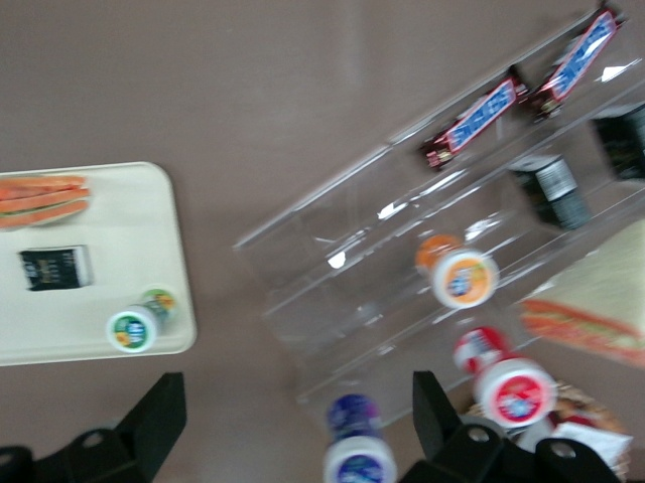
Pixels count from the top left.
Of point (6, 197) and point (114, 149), point (114, 149) is lower.
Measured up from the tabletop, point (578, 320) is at 21 cm.
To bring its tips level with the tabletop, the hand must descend 37 cm.
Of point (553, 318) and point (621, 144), point (553, 318) is higher.
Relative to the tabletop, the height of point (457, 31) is 0 cm.
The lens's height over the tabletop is 51 cm.
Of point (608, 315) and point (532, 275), point (608, 315) is higher.
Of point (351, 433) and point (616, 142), point (351, 433) is higher.
